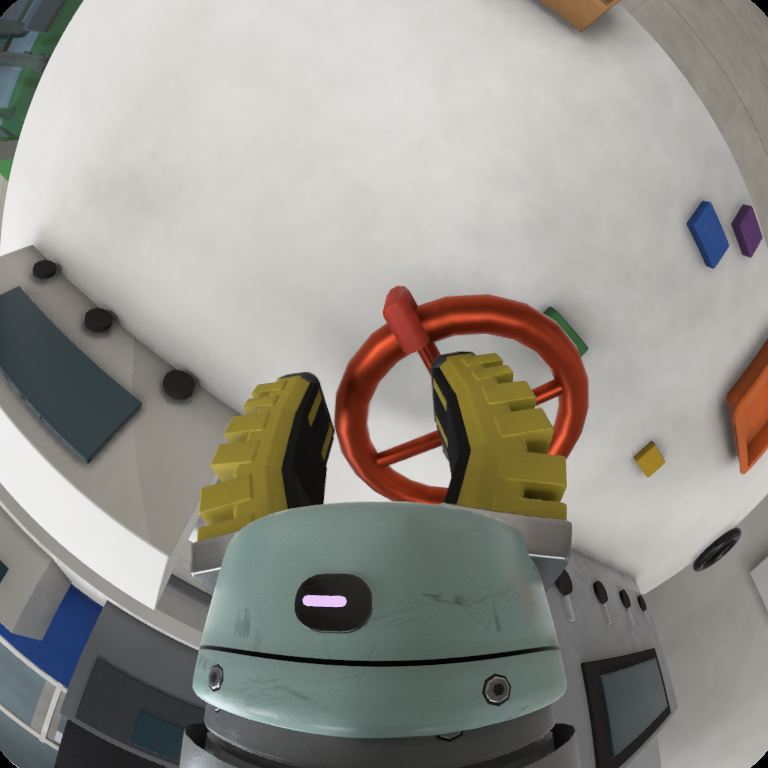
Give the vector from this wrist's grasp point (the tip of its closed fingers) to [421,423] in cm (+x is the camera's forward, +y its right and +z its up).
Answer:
(14.7, 3.3, -2.2)

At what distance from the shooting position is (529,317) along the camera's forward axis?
0.112 metres

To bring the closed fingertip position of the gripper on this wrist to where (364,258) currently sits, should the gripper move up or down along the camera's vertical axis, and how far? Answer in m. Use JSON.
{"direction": "up", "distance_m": 0.094}

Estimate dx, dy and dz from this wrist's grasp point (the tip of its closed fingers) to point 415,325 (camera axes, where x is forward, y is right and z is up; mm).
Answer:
(-16, 12, 30)

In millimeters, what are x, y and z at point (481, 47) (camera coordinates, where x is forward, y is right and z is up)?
(117, 63, 218)

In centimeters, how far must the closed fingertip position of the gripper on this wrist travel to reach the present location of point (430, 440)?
4.2

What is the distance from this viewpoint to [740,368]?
0.680ft

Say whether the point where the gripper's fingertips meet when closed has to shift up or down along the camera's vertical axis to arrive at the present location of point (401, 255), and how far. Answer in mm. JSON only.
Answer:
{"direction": "up", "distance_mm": 95}

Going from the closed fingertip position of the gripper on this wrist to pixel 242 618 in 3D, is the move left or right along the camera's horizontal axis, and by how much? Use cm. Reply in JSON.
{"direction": "left", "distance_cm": 1.7}

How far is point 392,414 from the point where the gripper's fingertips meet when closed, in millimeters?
145

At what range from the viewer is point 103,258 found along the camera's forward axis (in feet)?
0.653

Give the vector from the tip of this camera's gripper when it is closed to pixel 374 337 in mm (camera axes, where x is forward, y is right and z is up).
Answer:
(5, -2, 29)

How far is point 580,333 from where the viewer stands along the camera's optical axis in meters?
0.214

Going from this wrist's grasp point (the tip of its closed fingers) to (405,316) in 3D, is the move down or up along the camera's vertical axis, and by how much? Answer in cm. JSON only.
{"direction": "up", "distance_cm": 3.2}

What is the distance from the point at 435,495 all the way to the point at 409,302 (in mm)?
112

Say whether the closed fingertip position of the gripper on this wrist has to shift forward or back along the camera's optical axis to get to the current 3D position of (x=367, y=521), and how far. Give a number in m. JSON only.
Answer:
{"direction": "back", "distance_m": 0.076}

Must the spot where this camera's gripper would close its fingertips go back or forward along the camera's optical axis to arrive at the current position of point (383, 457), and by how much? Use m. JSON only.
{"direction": "forward", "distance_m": 0.038}

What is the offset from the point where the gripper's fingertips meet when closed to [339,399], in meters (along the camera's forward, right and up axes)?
(0.019, -0.018, 0.004)

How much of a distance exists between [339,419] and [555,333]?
0.324 ft

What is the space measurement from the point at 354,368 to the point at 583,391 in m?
0.102
